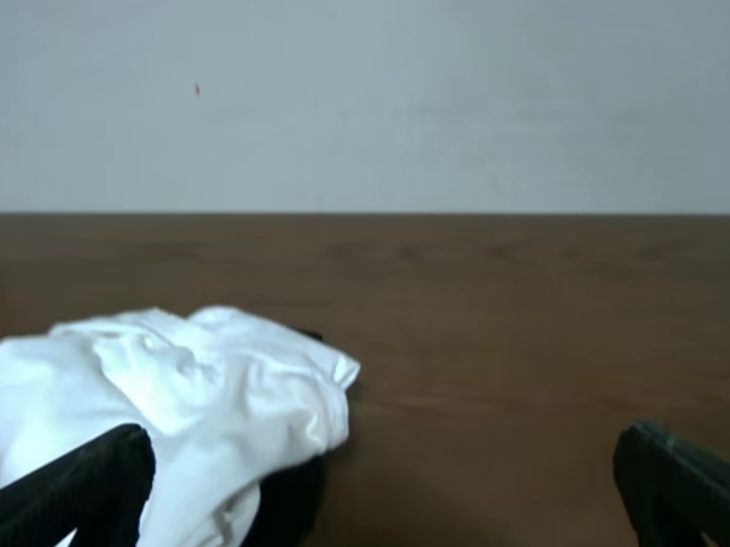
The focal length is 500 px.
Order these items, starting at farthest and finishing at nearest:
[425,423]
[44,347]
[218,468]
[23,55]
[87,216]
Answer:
[87,216] > [23,55] > [425,423] > [44,347] > [218,468]

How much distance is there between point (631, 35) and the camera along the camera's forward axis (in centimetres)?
56.8

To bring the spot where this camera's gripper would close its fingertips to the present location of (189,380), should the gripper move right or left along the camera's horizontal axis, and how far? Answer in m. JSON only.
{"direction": "left", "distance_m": 0.122}

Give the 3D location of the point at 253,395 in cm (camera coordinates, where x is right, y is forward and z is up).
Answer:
(-7.0, 31.5, -7.7)

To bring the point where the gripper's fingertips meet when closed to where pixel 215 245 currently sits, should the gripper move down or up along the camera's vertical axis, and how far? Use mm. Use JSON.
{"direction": "up", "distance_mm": 69}

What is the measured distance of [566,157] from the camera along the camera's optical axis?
25.81 inches

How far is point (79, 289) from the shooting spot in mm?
547

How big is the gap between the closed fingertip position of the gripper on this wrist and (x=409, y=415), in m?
0.325

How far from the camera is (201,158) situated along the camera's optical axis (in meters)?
0.653

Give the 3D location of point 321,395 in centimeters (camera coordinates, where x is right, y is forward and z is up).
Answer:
(-2.7, 31.8, -7.8)

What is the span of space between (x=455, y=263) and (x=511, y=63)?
25.1cm

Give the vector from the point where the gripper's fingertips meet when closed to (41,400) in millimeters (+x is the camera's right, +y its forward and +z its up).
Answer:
(-193, 201, -41)

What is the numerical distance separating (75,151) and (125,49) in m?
0.156

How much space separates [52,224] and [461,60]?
570 mm

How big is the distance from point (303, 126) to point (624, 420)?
19.04 inches

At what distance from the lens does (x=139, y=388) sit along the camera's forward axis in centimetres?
33.4

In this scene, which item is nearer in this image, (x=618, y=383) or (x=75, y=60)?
(x=618, y=383)

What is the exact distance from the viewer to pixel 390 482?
0.357 m

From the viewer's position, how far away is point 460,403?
41.6 centimetres

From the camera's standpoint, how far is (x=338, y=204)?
2.277ft

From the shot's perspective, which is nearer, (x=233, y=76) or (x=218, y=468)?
(x=218, y=468)

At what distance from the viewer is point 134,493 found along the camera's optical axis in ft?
0.296

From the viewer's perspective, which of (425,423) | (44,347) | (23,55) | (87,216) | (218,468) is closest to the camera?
(218,468)

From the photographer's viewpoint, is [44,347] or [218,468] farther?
[44,347]

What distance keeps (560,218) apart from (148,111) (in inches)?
22.24

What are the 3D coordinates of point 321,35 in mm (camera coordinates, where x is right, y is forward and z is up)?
(-49, 569, 274)

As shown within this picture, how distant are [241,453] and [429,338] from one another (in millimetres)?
251
